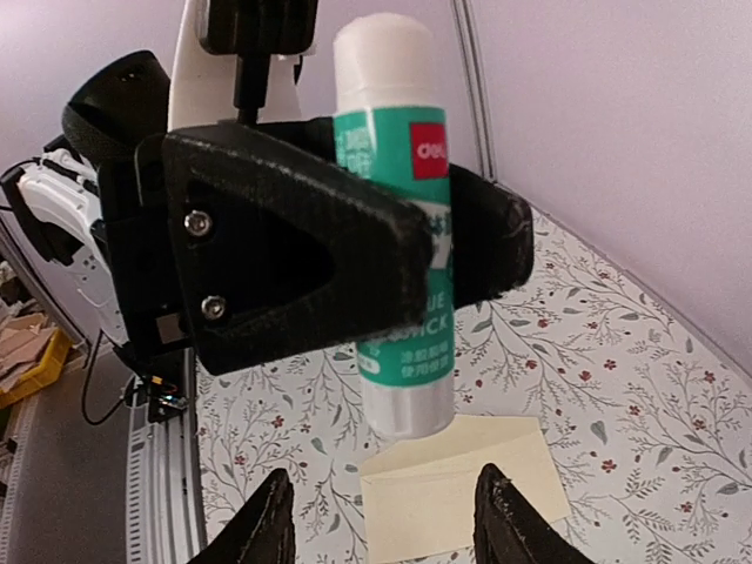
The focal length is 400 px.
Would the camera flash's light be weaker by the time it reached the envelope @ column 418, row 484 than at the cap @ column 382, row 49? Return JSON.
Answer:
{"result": "yes"}
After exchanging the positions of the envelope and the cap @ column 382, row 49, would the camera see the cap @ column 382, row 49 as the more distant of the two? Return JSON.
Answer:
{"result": "yes"}
